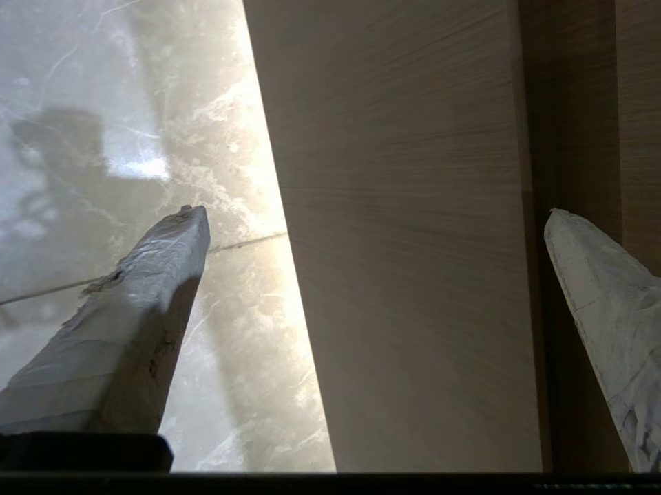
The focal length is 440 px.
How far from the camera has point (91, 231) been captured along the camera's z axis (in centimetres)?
51.5

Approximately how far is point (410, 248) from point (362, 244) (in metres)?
0.048

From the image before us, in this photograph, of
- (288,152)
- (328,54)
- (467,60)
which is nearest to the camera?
(467,60)

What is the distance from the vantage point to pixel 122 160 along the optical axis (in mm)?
522

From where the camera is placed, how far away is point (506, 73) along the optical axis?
0.471ft

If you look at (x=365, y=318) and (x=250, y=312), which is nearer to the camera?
(x=365, y=318)

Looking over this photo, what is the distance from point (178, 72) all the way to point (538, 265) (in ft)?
1.692

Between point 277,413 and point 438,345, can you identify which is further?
point 277,413

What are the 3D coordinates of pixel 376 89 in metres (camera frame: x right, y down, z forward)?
(0.021, -0.072, 0.202)

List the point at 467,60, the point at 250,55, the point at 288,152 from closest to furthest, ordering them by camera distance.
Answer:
the point at 467,60 → the point at 288,152 → the point at 250,55

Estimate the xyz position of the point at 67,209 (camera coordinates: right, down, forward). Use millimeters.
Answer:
(-295, -43, 503)

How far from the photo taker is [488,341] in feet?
0.559

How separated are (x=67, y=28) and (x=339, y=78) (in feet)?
1.370

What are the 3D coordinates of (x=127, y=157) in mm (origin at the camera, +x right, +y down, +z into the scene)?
(-238, -105, 524)

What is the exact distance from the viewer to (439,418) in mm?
221

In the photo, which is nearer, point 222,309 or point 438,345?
point 438,345

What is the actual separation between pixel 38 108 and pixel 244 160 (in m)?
0.228

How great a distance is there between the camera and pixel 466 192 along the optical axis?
165 mm

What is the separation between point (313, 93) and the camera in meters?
0.265

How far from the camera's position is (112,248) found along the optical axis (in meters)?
0.526

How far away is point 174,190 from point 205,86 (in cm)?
13.6

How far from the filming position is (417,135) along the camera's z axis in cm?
18.3

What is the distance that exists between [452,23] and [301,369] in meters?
0.550
